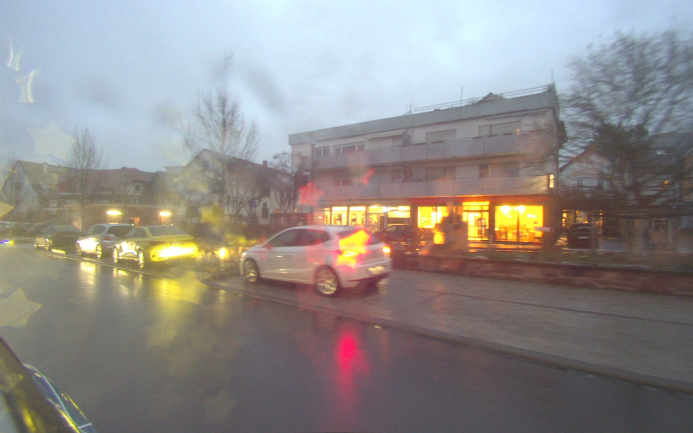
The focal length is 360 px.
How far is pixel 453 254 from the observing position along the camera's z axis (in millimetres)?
11672

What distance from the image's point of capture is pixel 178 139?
1058 cm

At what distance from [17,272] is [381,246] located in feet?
39.6

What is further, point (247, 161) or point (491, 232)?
point (491, 232)

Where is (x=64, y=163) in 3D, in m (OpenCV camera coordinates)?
(-15.00, -2.71, 19.52)

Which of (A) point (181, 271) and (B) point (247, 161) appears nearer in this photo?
(A) point (181, 271)

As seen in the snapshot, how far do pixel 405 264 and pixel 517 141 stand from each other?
57.1 feet

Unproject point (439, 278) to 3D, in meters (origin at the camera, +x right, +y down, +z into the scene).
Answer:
(2.58, 1.62, 9.48)

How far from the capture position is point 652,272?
702cm

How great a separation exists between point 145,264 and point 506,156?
23.3 m

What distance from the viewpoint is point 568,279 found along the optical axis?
800cm

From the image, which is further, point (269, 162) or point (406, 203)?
point (406, 203)

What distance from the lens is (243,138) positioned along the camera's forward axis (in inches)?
429

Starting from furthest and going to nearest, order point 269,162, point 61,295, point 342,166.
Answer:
point 342,166 > point 269,162 > point 61,295

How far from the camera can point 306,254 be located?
7.66 meters

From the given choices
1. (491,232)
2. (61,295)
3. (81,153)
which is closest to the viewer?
(61,295)

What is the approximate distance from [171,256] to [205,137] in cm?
414

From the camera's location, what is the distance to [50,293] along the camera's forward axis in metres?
7.76

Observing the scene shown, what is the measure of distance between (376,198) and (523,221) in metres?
12.2

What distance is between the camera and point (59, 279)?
1034 cm

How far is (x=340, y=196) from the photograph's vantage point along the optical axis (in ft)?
105

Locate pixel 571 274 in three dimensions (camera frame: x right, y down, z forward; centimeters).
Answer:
(511, 128, 799)

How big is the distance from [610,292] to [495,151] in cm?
1889
